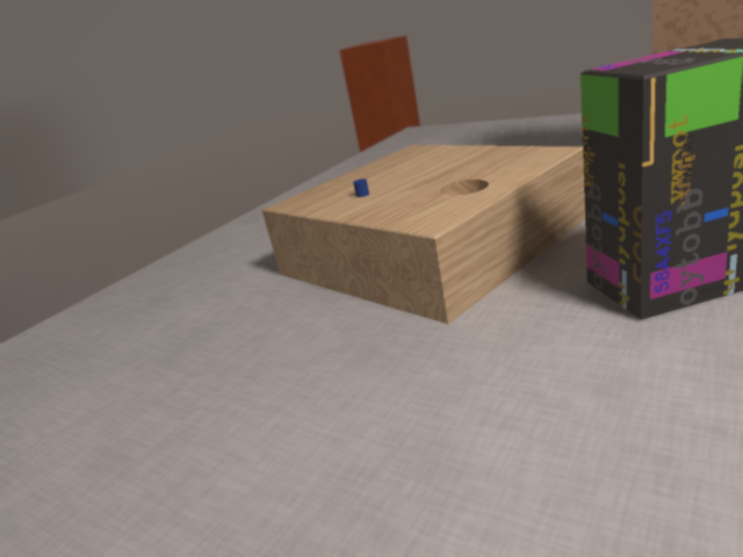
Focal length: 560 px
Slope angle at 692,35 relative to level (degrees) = 90
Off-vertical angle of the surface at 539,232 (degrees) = 0
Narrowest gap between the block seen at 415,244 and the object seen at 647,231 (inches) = 1
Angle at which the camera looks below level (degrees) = 25
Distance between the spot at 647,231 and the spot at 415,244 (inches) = 3
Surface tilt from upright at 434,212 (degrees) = 90
